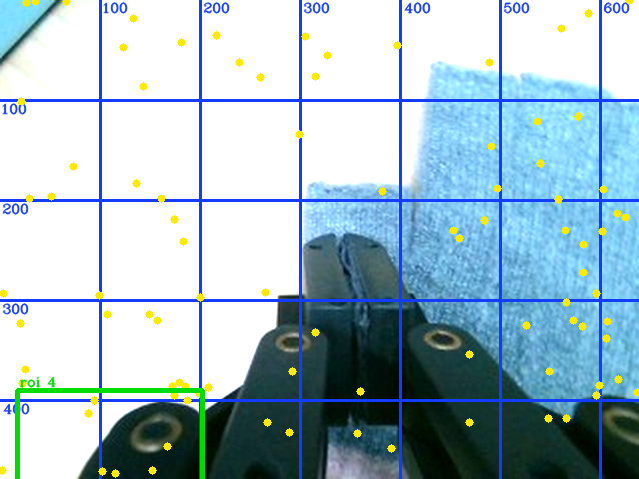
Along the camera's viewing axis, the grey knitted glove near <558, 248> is 9.5 centimeters out.
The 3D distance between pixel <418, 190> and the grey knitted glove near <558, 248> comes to 3.2 centimeters.
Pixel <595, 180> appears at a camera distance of 9.7 centimeters.
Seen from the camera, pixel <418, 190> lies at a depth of 10.0 centimeters.
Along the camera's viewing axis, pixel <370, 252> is 9.2 centimeters out.
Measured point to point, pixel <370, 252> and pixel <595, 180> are 5.3 centimeters apart.
